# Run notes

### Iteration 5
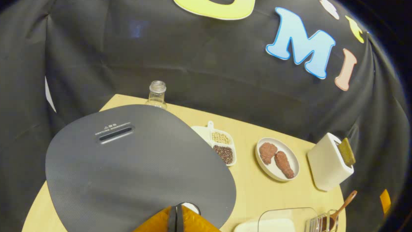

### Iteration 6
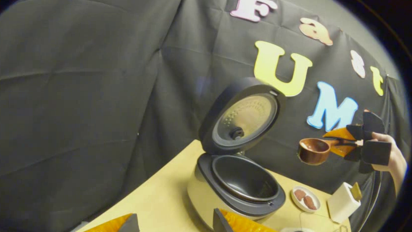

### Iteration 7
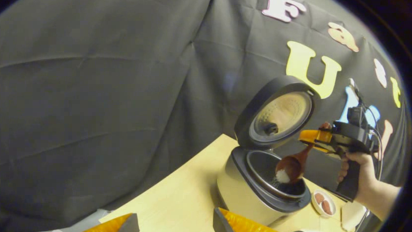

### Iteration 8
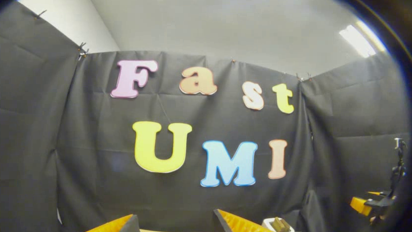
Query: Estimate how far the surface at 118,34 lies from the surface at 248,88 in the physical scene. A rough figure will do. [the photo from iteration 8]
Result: 125 inches
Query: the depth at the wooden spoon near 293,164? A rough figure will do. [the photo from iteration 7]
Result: 16 inches
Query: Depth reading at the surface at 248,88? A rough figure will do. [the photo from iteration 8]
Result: 48 inches
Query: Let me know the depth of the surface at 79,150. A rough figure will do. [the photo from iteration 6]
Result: 23 inches
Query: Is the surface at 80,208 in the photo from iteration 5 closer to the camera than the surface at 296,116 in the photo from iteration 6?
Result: yes
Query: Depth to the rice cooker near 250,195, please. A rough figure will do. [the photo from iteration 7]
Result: 13 inches
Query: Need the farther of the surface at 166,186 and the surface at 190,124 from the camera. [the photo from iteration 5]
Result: the surface at 190,124
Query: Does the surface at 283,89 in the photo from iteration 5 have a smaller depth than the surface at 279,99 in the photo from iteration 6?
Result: no
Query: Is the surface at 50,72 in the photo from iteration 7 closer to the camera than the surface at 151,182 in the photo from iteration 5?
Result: no
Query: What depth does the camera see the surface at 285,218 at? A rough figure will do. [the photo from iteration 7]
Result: 12 inches
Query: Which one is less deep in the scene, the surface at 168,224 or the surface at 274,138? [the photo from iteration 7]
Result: the surface at 168,224
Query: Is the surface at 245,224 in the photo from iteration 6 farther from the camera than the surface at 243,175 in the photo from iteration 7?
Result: no
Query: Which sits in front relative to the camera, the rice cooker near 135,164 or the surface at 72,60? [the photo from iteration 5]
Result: the rice cooker near 135,164
